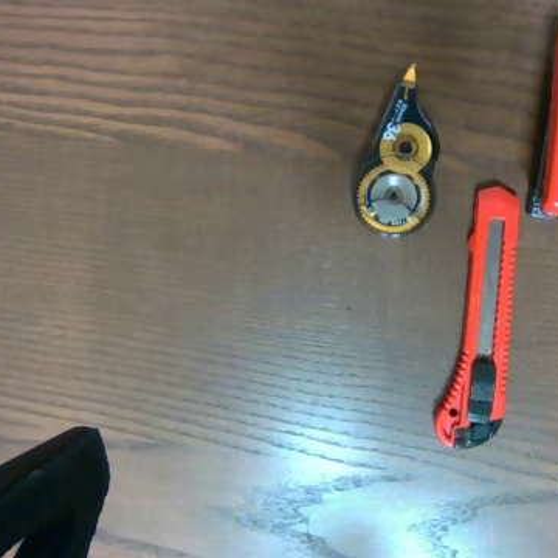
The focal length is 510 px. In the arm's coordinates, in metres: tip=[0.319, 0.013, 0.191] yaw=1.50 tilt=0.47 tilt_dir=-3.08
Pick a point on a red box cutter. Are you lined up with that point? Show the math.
Red box cutter: pixel (471, 408)
Where the gripper would land: (355, 340)
Gap right in the image ≈ 0.066 m
Gap up in the image ≈ -0.036 m
Image right, in the arm's axes = (cos(yaw), sin(yaw)) = (cos(1.50), sin(1.50)) = (0.071, 0.997)
Image up, in the arm's axes = (-sin(yaw), cos(yaw)) = (-0.997, 0.071)
Move = gap right · image right + gap up · image up = 0.066 · (0.071, 0.997) + (-0.036) · (-0.997, 0.071) = (0.041, 0.063) m
Goal = tip + move = (0.319, 0.013) + (0.041, 0.063) = (0.360, 0.076) m
Length of the move = √(0.041² + 0.063²) = 0.075 m
Lined up (within 0.02 m)? 0.075 ≥ 0.02, so no
